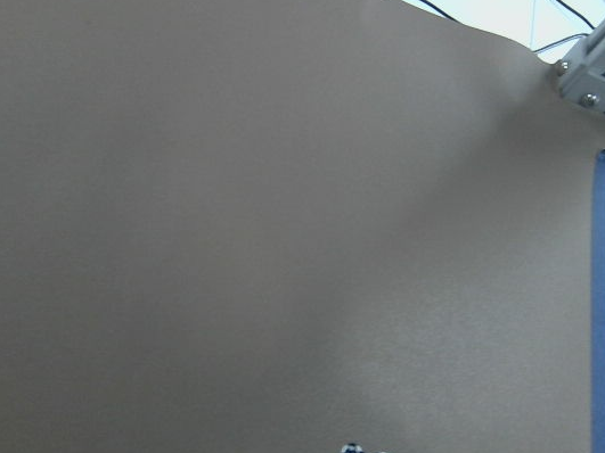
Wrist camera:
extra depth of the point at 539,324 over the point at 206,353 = 0.041 m
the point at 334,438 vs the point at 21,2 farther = the point at 21,2
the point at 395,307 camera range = 0.221 m
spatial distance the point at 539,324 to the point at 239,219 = 0.142 m
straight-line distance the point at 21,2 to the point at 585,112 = 0.308 m
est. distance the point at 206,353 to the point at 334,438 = 0.055 m
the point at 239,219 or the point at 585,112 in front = the point at 239,219
